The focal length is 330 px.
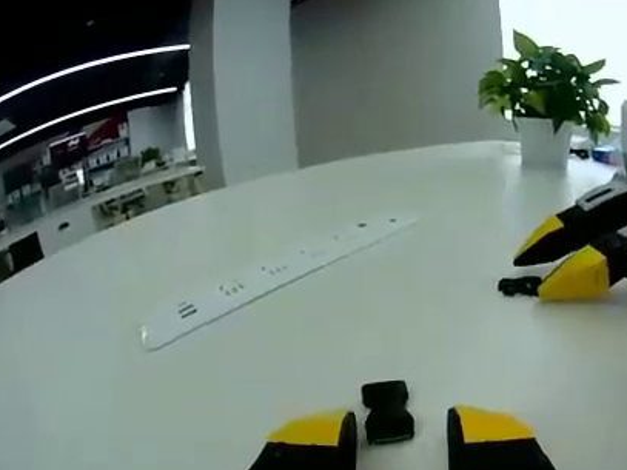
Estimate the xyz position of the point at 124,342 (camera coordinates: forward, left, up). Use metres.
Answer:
(0.209, 0.149, -0.074)

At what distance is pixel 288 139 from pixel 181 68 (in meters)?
3.588

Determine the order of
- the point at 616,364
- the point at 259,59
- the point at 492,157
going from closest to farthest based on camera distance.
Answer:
the point at 616,364 → the point at 492,157 → the point at 259,59

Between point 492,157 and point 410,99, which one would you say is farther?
point 410,99

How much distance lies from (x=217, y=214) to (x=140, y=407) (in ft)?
1.369

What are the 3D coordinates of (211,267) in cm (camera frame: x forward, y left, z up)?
(32.0, 10.4, -3.0)

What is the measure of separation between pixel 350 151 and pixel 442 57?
1.330m

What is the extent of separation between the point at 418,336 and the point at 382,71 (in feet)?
9.509

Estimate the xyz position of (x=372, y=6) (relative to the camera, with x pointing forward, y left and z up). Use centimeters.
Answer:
(243.6, -38.4, 209.1)

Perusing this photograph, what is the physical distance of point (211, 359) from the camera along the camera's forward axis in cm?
18.0

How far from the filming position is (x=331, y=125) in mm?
3281

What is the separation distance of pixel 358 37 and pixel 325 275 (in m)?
3.075

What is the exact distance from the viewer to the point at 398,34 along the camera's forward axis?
235.0cm

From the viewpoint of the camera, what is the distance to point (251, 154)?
256.4cm

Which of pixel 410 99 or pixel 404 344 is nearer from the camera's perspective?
pixel 404 344

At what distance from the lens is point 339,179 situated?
682mm

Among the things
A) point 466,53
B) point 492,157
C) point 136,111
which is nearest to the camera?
point 492,157

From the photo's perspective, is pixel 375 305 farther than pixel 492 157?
No

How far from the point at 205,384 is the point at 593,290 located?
24.0cm

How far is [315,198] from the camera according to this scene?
0.545 metres

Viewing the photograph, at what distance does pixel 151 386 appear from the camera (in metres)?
0.162

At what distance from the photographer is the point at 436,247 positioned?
0.928 ft

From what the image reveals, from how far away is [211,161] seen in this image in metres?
2.593
